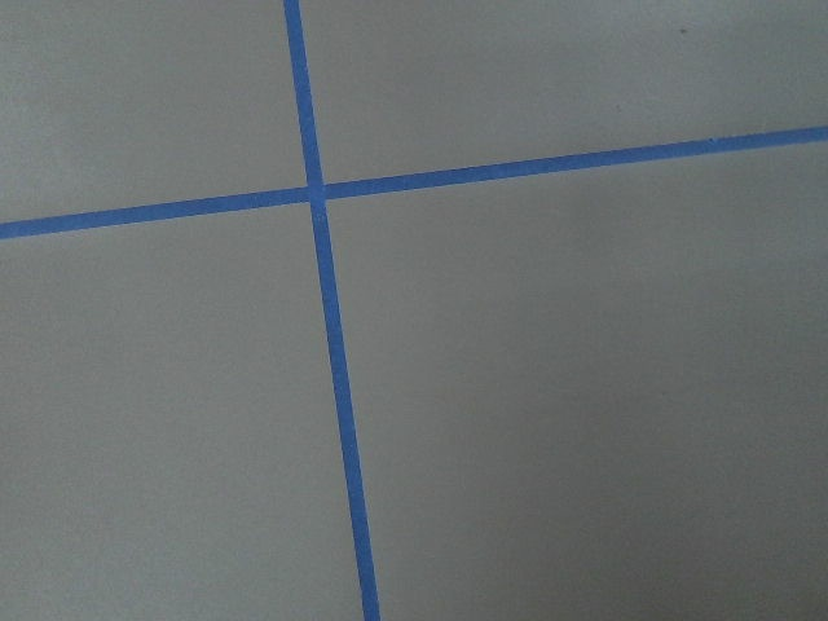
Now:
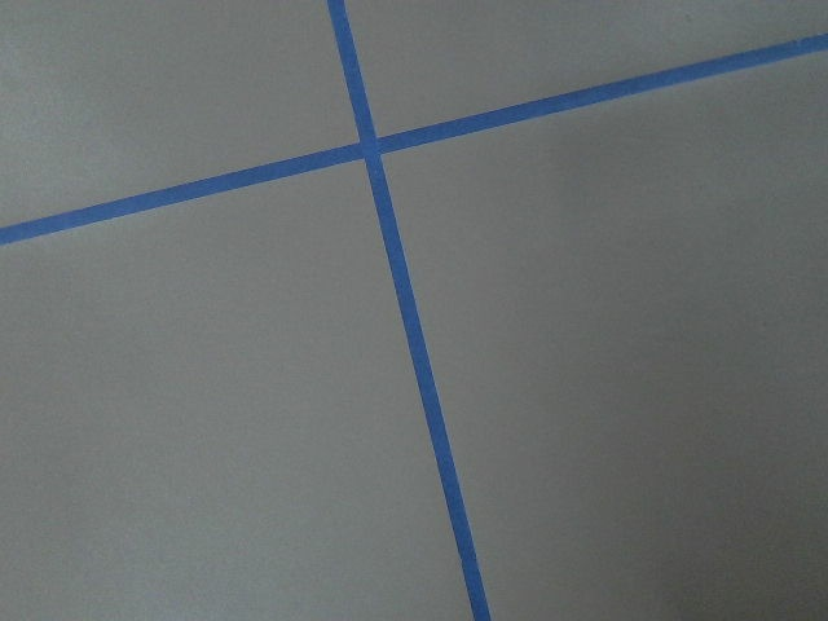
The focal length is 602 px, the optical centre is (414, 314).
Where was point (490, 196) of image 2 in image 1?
[424, 249]
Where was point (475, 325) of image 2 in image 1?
[398, 368]
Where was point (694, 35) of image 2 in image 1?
[621, 124]
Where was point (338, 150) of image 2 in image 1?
[285, 192]
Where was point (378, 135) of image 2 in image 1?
[325, 182]
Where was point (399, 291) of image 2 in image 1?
[329, 329]
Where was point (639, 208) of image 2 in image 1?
[559, 275]
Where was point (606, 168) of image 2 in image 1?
[532, 235]
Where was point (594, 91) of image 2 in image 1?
[527, 164]
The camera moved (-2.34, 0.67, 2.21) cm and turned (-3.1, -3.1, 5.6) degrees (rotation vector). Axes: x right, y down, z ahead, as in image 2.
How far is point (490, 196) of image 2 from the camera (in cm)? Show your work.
Match in image 1: (424, 249)
Lens distortion: small
Without the rotation = (424, 249) rotated by (3.1, 3.1, -5.6) degrees = (449, 213)
Shift in x = 449 − 490 = -41 px
Pixels from centre = 449 − 414 = 35 px
Depth = (focal length × move right − pixels from centre × move ahead) ÷ shift = (602 × (-2.34) − 35 × 2.21) ÷ (-41) = (-1408.68 − 77.35) ÷ (-41) = -1486.03 ÷ (-41) = 36.2 cm
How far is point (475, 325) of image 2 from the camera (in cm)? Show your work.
Match in image 1: (398, 368)
Lens distortion: small
Without the rotation = (398, 368) rotated by (3.1, 3.1, -5.6) degrees = (434, 335)
Shift in x = 434 − 475 = -41 px
Pixels from centre = 434 − 414 = 20 px
Depth = (focal length × move right − pixels from centre × move ahead) ÷ shift = (602 × (-2.34) − 20 × 2.21) ÷ (-41) = (-1408.68 − 44.2) ÷ (-41) = -1452.88 ÷ (-41) = 35.4 cm
